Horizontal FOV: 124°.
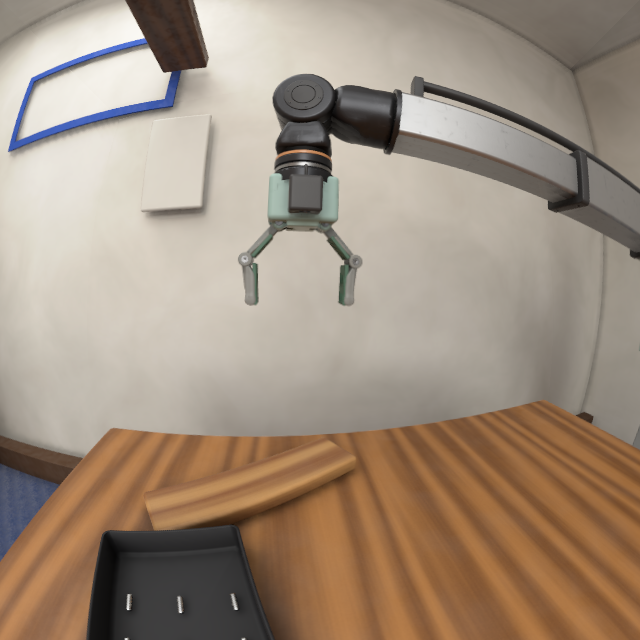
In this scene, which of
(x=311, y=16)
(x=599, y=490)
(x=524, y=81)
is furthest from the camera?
(x=524, y=81)

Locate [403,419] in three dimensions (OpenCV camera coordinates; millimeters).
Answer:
(351, 418, 1167)

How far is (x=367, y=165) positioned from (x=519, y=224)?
77.8cm

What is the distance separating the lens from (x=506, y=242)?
1119 millimetres

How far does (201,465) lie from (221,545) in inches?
5.99

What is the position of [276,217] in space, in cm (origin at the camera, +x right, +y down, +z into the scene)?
(-4.3, -10.1, 27.9)

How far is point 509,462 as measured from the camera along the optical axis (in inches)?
13.24

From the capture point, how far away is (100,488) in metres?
0.253

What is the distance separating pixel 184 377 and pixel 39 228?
92.1 centimetres

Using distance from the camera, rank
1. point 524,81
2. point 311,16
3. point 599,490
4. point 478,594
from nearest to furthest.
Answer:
point 478,594 < point 599,490 < point 311,16 < point 524,81

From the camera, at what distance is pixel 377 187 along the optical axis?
100.0 centimetres

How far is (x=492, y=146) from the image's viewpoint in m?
0.257

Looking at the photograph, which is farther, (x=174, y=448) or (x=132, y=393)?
(x=132, y=393)

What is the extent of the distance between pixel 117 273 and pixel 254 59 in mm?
993

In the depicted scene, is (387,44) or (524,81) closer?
(387,44)

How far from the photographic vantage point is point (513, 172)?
27.4 cm

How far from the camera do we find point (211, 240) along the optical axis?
3.099ft

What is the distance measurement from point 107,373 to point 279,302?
753mm

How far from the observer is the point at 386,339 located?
1096 mm

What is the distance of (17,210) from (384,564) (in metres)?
1.673

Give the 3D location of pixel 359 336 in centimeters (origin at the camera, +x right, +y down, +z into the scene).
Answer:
(14.4, 6.0, 107.8)

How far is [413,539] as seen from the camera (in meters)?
0.230

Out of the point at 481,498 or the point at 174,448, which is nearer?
the point at 481,498
